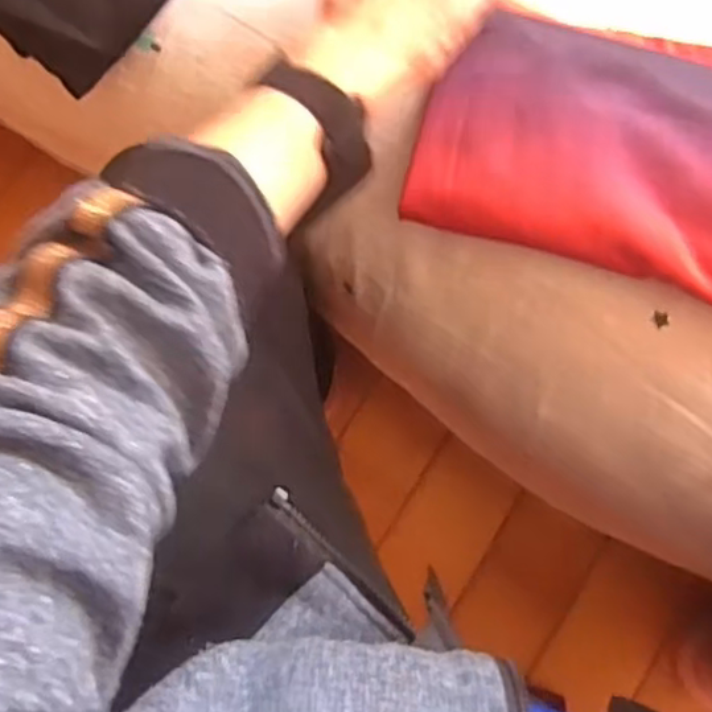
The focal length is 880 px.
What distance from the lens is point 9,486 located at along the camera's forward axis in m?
0.247

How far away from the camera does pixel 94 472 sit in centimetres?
26.2

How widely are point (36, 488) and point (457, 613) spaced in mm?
669

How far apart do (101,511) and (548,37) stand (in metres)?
0.385

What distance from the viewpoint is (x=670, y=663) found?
875 millimetres

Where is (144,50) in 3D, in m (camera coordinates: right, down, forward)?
(-0.137, -0.199, 0.543)

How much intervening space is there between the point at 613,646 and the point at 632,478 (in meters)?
0.380

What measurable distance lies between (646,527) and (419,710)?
13.25 inches

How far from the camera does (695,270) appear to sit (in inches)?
19.08

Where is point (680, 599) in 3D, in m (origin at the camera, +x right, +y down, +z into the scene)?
(0.312, 0.226, 0.886)

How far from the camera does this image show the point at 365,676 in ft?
1.041

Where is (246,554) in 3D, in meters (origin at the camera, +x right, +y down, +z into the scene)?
(-0.055, 0.095, 0.453)

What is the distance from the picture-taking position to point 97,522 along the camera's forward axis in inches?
10.35

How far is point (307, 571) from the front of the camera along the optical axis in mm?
454

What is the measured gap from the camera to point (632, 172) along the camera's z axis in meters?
0.488

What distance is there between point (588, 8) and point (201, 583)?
1.427ft

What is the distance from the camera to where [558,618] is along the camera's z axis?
2.885ft

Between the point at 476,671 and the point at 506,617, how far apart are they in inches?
21.95
